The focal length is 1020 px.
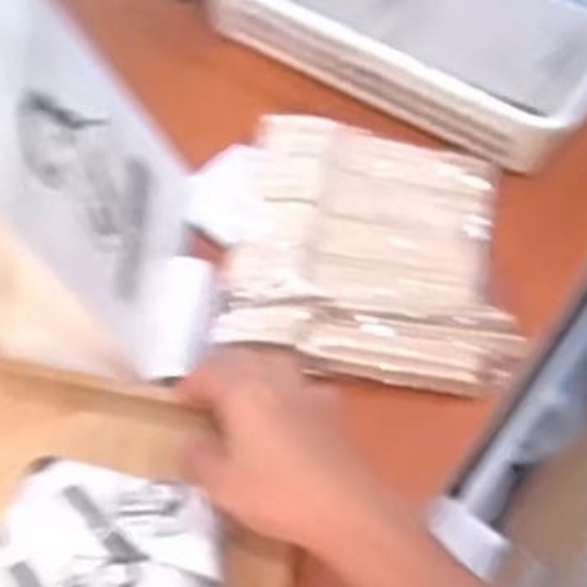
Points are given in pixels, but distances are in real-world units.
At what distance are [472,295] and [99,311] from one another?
22.8cm

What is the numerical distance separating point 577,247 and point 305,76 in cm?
48.3

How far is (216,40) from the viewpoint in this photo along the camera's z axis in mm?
762

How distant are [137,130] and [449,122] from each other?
21.8cm

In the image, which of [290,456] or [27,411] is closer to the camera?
[290,456]

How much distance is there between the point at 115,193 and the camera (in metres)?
0.566

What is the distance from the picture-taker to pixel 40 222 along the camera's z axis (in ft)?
1.668

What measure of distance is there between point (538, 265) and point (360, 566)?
0.747m

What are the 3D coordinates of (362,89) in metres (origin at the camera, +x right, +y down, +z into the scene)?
(0.047, -0.139, 0.735)

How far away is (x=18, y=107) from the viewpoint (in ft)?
1.646

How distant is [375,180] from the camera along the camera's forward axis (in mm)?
665

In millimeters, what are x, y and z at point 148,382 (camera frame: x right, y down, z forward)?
(-79, 49, 555)

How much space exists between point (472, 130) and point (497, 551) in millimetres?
414

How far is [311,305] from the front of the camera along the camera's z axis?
1.963 ft

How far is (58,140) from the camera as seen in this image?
0.526m

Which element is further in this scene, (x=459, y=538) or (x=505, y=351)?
(x=459, y=538)

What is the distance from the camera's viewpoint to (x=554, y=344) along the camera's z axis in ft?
3.904

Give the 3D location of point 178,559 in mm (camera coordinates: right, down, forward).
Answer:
(-53, 123, 460)

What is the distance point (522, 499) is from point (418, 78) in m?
0.905

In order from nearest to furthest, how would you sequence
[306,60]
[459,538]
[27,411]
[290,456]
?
1. [290,456]
2. [27,411]
3. [306,60]
4. [459,538]

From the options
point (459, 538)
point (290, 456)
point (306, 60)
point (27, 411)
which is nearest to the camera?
point (290, 456)

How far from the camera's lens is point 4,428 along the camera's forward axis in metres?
0.540

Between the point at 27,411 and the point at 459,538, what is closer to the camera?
the point at 27,411
